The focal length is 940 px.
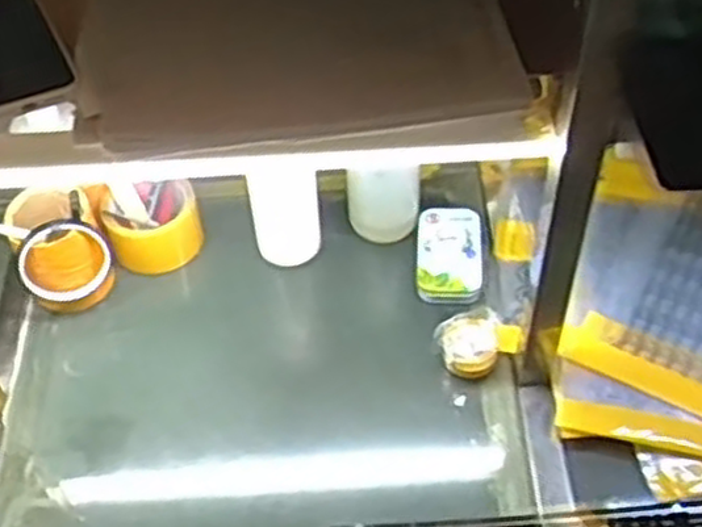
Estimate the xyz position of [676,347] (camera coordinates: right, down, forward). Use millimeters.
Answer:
(330, 85, 953)

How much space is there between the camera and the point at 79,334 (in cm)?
98.7

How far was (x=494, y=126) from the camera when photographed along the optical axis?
70.3 centimetres

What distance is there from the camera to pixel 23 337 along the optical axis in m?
0.95

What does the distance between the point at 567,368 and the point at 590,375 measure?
0.02m

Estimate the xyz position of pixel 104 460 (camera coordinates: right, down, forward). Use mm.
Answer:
(-233, 186, 875)

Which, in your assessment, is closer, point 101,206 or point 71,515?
point 71,515

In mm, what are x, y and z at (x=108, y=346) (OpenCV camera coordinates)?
(-262, 89, 1007)

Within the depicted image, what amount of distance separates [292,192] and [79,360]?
29.1 cm

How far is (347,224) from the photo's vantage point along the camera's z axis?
3.377 feet

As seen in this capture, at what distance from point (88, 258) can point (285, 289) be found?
22.3cm

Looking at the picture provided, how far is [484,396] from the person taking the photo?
35.67 inches

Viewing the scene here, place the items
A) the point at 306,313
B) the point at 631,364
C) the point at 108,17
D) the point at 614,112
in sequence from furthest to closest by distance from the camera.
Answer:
1. the point at 306,313
2. the point at 631,364
3. the point at 108,17
4. the point at 614,112

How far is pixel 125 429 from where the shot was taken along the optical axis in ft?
2.89

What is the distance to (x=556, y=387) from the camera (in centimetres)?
90.2

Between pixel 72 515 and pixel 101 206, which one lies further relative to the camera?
pixel 101 206

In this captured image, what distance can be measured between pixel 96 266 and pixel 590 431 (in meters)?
0.51

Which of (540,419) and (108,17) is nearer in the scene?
(108,17)

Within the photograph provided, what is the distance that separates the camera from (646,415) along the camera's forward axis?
2.948ft

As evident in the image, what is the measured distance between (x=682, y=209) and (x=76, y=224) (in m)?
0.63

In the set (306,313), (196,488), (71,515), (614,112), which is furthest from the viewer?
(196,488)

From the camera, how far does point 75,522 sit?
0.80m

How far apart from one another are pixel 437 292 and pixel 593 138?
354 millimetres
